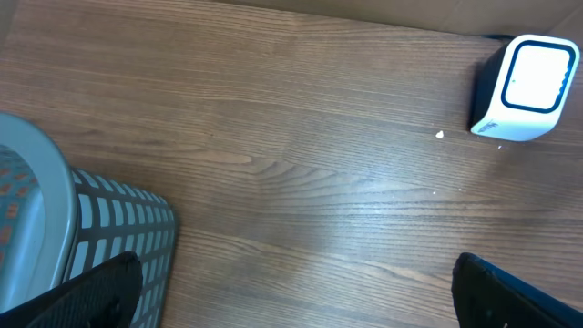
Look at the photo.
jaw alignment to the white barcode scanner:
Right 300 millimeters and up 5 millimeters.
the white barcode scanner forward offset from the jaw tips along the approach axis:
319 millimeters.
